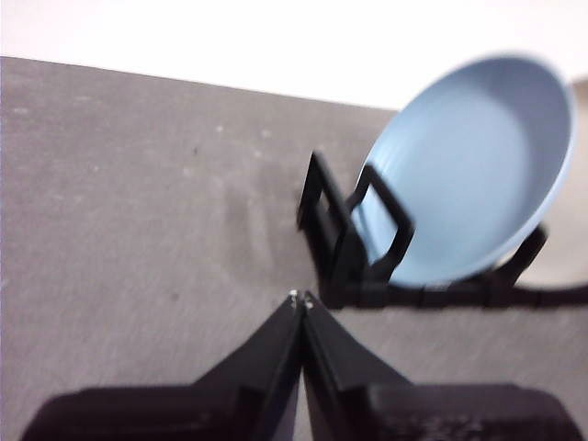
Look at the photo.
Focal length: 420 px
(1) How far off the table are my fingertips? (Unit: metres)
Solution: The tips are 0.134 meters up.
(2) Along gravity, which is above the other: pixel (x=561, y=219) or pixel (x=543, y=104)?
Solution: Pixel (x=543, y=104) is higher.
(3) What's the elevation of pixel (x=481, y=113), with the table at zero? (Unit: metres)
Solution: It's 0.138 meters up.
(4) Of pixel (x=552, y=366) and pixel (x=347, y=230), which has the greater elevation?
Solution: It's pixel (x=347, y=230).
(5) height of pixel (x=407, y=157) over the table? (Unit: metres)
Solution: Its height is 0.076 meters.
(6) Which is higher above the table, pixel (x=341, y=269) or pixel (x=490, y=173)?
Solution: Pixel (x=490, y=173) is higher.
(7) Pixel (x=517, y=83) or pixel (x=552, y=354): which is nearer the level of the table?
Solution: Pixel (x=552, y=354) is lower.
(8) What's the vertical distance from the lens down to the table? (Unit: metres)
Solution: It's 0.227 meters up.
